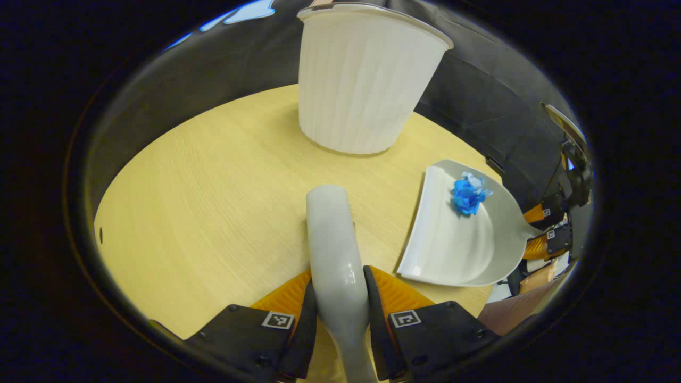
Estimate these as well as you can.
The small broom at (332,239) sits 11.7cm from the camera.
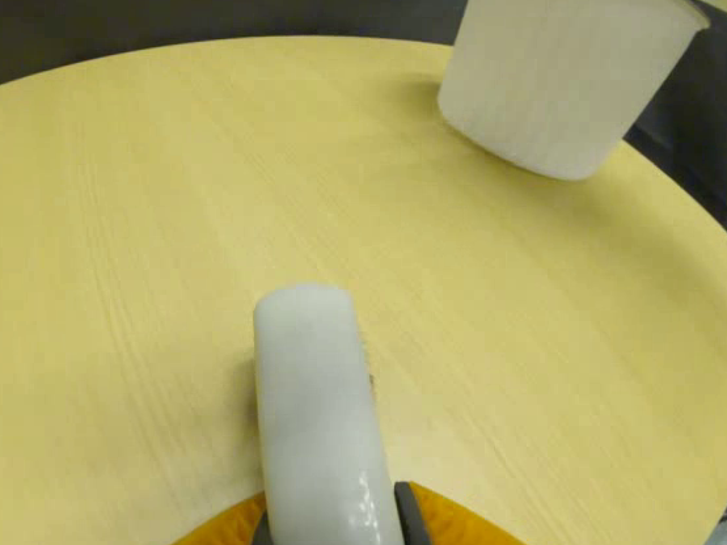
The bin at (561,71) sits 26.7cm from the camera.
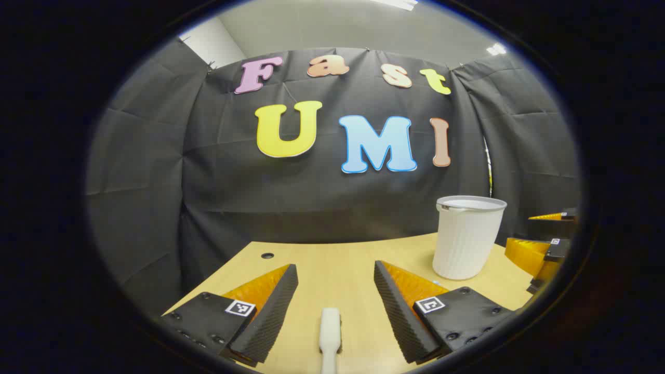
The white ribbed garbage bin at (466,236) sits 32.5cm from the camera.
